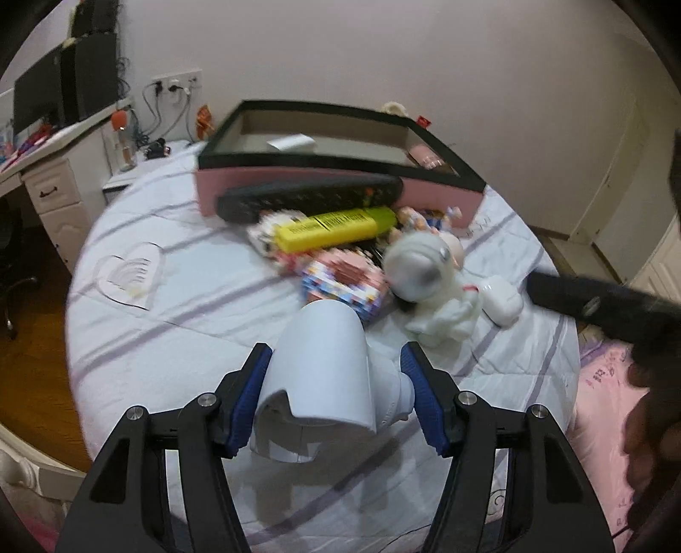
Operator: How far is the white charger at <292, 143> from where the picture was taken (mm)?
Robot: 241 millimetres
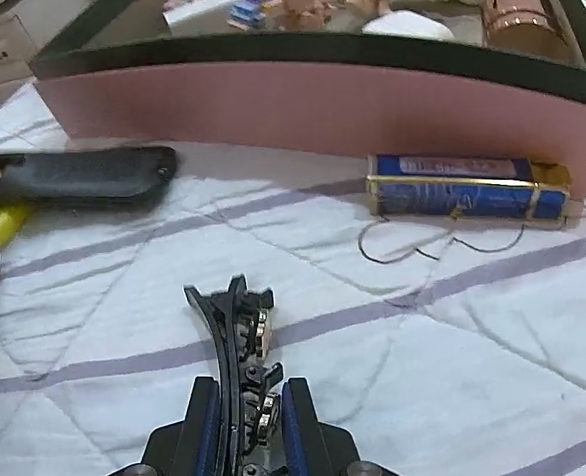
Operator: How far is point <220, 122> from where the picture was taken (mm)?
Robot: 198 millimetres
